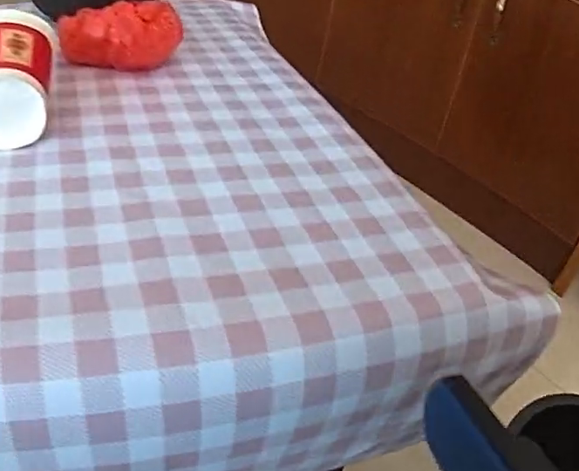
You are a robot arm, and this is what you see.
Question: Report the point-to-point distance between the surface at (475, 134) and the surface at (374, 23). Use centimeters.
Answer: 34.6 cm

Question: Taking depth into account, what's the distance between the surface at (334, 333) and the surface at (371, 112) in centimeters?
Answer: 112.2 cm

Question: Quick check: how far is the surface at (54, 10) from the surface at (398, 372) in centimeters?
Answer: 43.0 cm

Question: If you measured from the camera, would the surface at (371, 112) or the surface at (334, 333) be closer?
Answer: the surface at (334, 333)

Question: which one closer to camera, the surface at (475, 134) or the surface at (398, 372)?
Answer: the surface at (398, 372)

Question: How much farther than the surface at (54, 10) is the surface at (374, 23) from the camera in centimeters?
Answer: 73.5 cm

